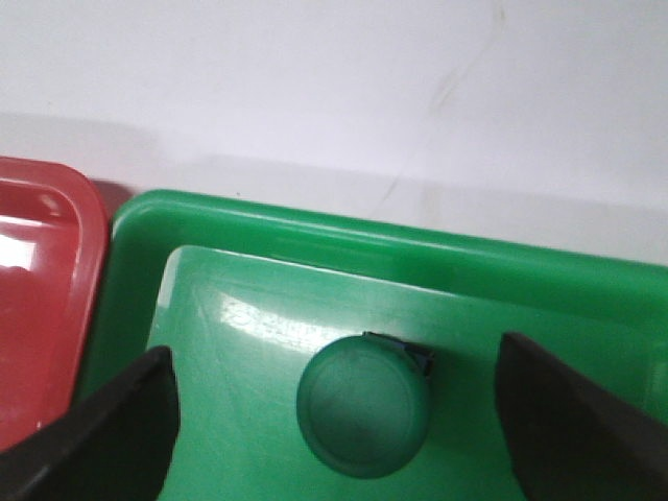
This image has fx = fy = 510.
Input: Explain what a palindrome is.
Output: A palindrome is a word or phrase that reads the same forwards and backwards.
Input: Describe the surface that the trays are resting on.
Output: The trays are resting on a plain, whitish surface with a few faint marks.
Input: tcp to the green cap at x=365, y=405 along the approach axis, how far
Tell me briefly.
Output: 21 millimeters forward.
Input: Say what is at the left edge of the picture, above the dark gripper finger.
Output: It is part of a red plastic tray with a rounded corner.
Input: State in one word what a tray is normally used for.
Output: Holding
